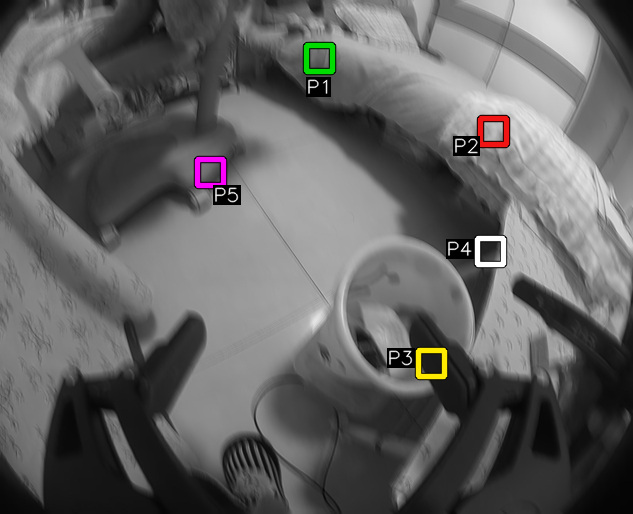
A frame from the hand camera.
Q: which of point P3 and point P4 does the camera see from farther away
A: Point P4
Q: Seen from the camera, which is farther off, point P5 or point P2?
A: Point P5
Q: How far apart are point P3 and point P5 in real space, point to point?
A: 72.3 cm
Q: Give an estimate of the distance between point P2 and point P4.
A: 51.5 cm
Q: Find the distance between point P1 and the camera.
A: 78.8 cm
